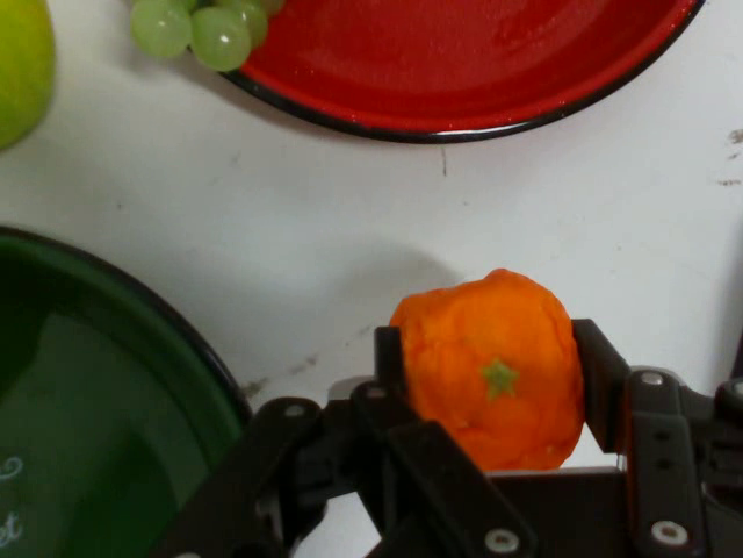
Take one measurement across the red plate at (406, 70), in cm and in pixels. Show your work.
Physical span: about 13.8 cm
Edges: (240, 70), (641, 70)
Span in the image = 641 - 240 = 401 px
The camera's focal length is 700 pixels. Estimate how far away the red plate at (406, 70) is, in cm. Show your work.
Distance = focal length * physical span / span in the image = 700 * 13.8 / 401 = 24.1 cm
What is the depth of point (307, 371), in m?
0.255
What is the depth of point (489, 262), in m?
0.270
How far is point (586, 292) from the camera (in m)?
0.273
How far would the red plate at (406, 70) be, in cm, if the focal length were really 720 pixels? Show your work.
Distance = focal length * physical span / span in the image = 720 * 13.8 / 401 = 24.8 cm
